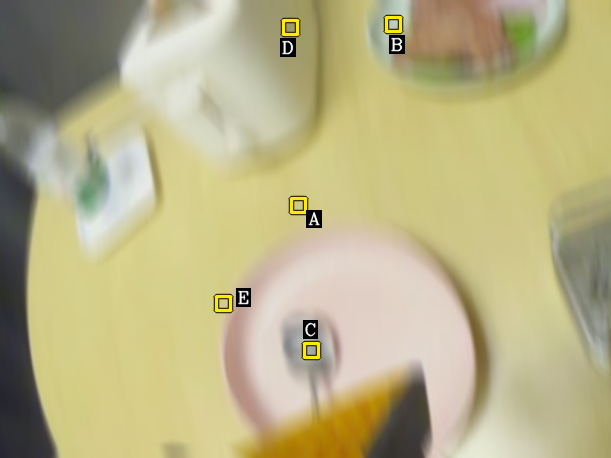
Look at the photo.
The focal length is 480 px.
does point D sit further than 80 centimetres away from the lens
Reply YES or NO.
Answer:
NO
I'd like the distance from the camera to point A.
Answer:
44.0 centimetres
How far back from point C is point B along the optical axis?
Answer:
11.3 centimetres
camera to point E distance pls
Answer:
43.8 centimetres
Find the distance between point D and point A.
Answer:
19.8 centimetres
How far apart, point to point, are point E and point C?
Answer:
11.3 centimetres
